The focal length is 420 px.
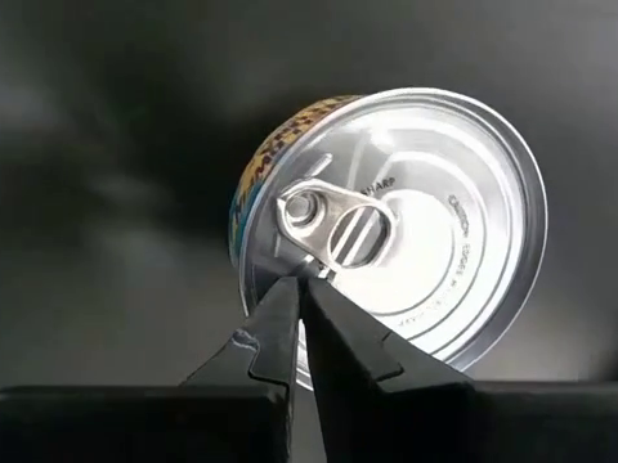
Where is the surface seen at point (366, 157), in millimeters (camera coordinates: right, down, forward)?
(15, -19, 111)

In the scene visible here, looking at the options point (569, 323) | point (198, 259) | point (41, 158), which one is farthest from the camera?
point (569, 323)

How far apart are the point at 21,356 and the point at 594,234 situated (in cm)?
21.0

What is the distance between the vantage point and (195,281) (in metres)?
0.132

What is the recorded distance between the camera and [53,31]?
0.101 metres

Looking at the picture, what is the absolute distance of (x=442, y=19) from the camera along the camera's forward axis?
129 mm

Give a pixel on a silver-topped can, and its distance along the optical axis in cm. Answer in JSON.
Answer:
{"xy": [398, 232], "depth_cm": 11.9}

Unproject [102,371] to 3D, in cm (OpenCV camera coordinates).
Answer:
(-6.9, 4.6, 13.3)

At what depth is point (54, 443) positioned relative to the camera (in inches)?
1.31

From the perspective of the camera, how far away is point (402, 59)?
0.129m

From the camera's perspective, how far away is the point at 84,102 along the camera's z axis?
10.8cm

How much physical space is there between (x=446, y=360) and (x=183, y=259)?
0.292 feet

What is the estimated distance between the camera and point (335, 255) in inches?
4.55

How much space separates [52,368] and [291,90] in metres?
0.116

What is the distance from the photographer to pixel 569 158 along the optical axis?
6.20 inches

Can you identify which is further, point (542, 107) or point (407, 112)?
point (542, 107)

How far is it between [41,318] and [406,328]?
0.112 meters

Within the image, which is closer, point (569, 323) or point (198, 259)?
point (198, 259)
